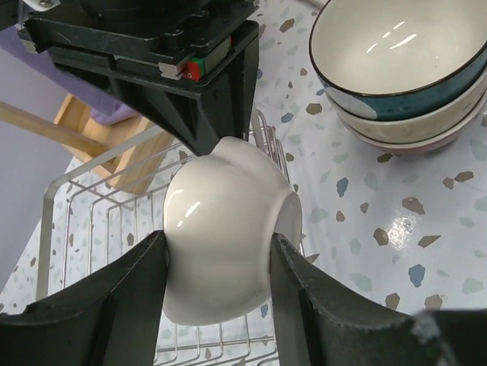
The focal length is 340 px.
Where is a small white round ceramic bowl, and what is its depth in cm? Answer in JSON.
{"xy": [230, 197], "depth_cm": 14.0}
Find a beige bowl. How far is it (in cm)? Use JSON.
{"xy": [427, 145], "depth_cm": 25.1}
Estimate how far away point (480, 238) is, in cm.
26.8
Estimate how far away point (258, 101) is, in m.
0.42
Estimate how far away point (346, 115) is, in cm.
25.5
